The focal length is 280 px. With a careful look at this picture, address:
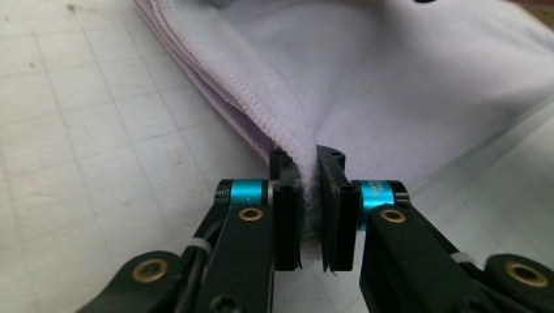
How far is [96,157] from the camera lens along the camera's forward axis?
0.355 ft

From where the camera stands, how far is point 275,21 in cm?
17.1

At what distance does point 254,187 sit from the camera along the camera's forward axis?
0.268ft

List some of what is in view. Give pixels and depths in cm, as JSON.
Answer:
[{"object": "blue sleeve", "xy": [374, 193], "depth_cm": 7.9}]

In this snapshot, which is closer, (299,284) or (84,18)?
(299,284)

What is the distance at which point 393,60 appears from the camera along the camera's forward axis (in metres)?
0.191

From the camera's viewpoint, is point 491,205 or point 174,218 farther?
point 491,205

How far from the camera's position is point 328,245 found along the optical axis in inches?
3.18

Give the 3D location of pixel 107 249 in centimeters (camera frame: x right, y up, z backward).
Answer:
(-5.6, -3.1, -9.3)

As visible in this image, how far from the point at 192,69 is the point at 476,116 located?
0.182 meters

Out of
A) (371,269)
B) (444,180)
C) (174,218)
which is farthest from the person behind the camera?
(444,180)

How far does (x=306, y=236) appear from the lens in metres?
0.090

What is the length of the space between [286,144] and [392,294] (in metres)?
0.050

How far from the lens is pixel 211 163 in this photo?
12.1 centimetres

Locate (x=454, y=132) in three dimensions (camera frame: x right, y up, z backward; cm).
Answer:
(11.0, 1.5, -17.5)

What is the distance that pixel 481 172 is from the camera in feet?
0.564

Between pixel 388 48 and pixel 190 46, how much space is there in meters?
0.143

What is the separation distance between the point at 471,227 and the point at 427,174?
3.4 cm
